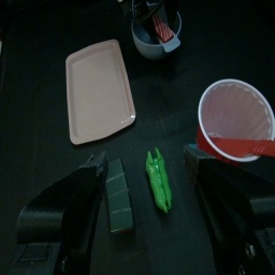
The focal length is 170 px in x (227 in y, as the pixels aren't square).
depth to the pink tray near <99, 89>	42.1 centimetres
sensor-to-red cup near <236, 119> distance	28.2 centimetres
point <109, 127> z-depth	37.6 centimetres
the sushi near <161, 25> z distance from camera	37.9 centimetres
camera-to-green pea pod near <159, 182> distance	29.8 centimetres
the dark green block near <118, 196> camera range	28.3 centimetres
